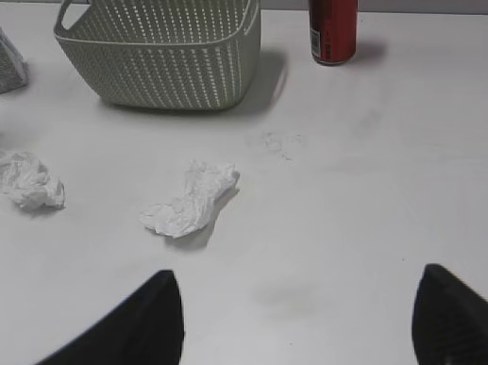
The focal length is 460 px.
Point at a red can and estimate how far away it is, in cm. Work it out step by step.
Position in the image: (334, 30)
Endpoints: (310, 33), (356, 33)
Size in pixels = 356 - 310 = 46 px
Real size ≈ 5.4 cm
Distance = focal length · real size / size in pixels = 460 · 5.4 / 46 = 54.0 cm
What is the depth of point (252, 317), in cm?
34.9
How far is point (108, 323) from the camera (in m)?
0.09
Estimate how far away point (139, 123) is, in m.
0.51
